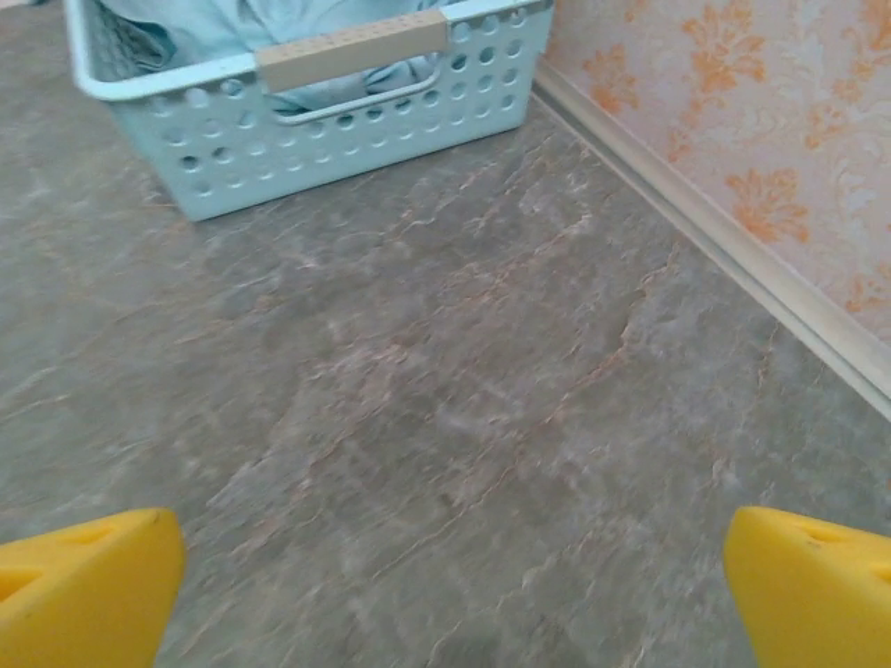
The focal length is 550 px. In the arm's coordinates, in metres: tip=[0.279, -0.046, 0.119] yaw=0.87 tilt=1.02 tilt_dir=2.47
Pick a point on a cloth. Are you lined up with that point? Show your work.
Cloth: pixel (174, 34)
Going straight down, the gripper lands at: (465, 603)
Offset right in the image: about -0.151 m
Offset up in the image: about 0.267 m
Image right, in the arm's axes = (cos(yaw), sin(yaw)) = (cos(0.87), sin(0.87)) = (0.645, 0.764)
Image up, in the arm's axes = (-sin(yaw), cos(yaw)) = (-0.764, 0.645)
Move = offset right * image right + offset up * image up = -0.151 * (0.645, 0.764) + 0.267 * (-0.764, 0.645) = (-0.301, 0.057) m
Target = tip + move = (0.279, -0.046) + (-0.301, 0.057) = (-0.022, 0.011) m
Length of the move = sqrt((-0.301)^2 + 0.057^2) = 0.306 m
Lined up (within 0.02 m)? 0.306 >= 0.02, so no
